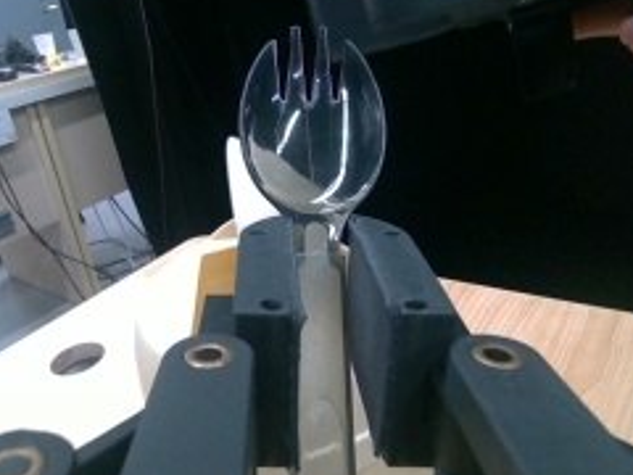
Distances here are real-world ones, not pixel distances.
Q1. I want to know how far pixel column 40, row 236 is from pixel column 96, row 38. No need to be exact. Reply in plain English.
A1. ~2 ft

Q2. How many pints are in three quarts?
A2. Six pints

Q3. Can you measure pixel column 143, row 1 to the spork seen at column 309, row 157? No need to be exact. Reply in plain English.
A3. Looks like 4 ft.

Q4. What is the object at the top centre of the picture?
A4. A transparent spork

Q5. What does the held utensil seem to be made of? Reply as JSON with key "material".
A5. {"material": "clear plastic"}

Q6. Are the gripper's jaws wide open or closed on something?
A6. Closed on something

